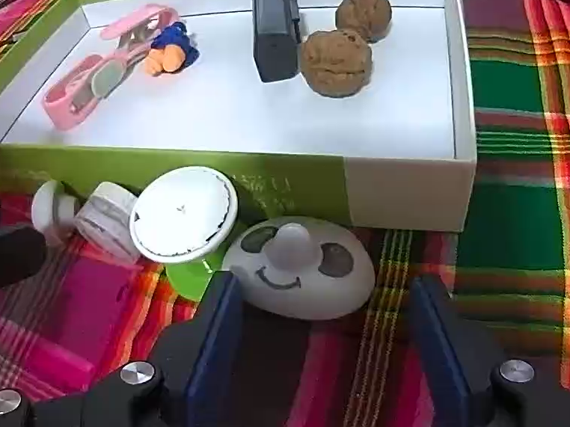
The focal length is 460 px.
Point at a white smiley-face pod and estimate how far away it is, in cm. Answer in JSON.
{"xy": [306, 268], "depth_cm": 12.3}
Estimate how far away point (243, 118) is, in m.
0.198
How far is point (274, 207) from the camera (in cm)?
14.9
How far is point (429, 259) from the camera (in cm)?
14.3
